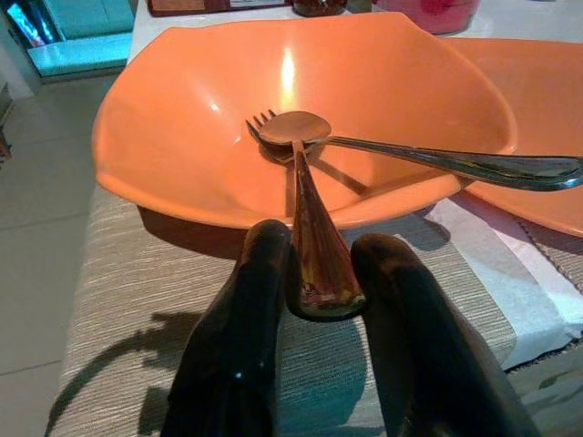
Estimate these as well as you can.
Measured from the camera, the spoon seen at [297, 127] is 21.3 cm away.
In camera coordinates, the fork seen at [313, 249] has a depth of 10.3 cm.
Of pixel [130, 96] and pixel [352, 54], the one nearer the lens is pixel [130, 96].
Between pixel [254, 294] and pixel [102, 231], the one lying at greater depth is pixel [102, 231].
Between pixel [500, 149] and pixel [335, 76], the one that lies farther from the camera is pixel [335, 76].
